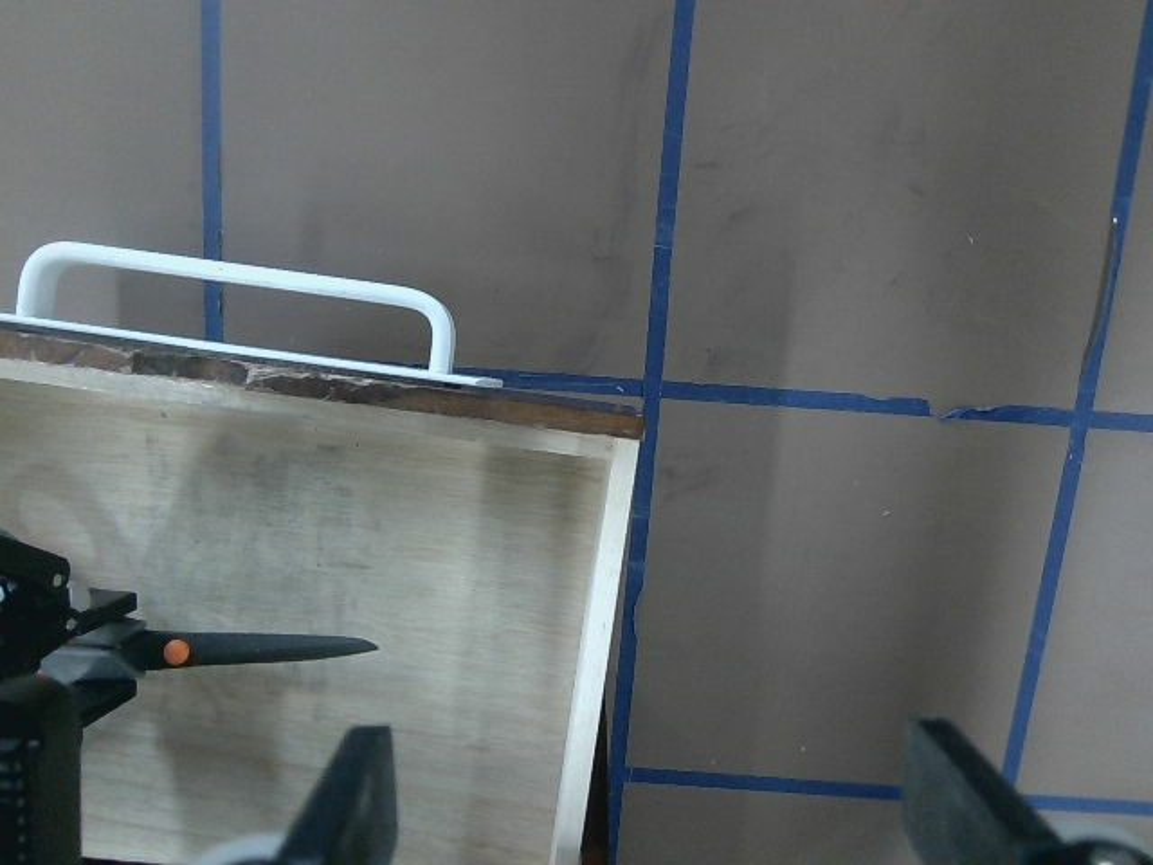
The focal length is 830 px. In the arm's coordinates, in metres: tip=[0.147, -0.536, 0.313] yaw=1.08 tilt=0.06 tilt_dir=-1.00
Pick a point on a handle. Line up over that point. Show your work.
Handle: pixel (42, 271)
Where the gripper would land: (626, 530)
Gap right in the picture ≈ -0.215 m
Gap up in the picture ≈ 0.099 m
Picture right, in the arm's axes = (cos(yaw), sin(yaw)) = (cos(1.08), sin(1.08)) = (0.471, 0.882)
Picture up, in the arm's axes = (-sin(yaw), cos(yaw)) = (-0.882, 0.471)
Move = gap right × picture right + gap up × picture up = -0.215 × (0.471, 0.882) + 0.099 × (-0.882, 0.471) = (-0.189, -0.143) m
Goal = tip + move = (0.147, -0.536) + (-0.189, -0.143) = (-0.042, -0.679) m
Length of the move = √((-0.189)² + (-0.143)²) = 0.237 m
Already lined up (within 0.02 m)? 0.237 ≥ 0.02, so no
